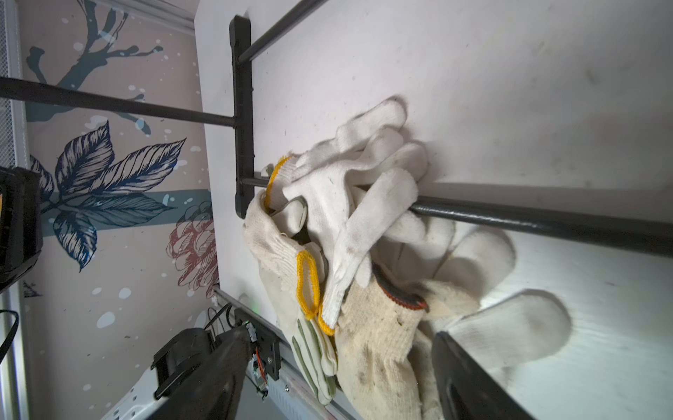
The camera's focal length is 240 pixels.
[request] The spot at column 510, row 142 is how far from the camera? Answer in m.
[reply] 0.140 metres
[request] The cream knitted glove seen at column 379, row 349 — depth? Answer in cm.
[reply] 16.9 centimetres
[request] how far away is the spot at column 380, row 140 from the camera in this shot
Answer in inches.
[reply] 7.3 inches
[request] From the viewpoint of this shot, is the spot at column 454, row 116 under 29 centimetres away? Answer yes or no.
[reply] Yes
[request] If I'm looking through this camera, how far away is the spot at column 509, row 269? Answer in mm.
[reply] 143 millimetres
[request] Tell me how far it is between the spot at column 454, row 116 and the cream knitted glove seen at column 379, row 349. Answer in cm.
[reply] 16.1 centimetres
